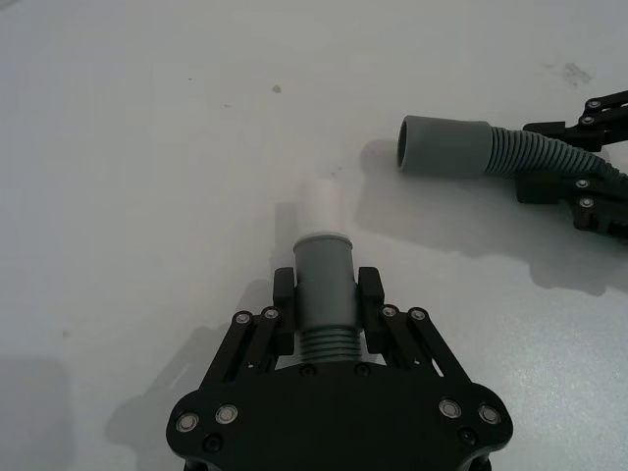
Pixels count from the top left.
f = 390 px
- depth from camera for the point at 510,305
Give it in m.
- approximately 0.178 meters
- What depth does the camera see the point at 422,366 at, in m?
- approximately 0.125 meters
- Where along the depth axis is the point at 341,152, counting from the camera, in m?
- approximately 0.210 meters
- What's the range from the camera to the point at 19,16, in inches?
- approximately 9.5 inches
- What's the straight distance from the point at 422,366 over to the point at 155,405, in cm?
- approximately 11.2 centimeters
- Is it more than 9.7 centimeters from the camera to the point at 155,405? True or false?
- true
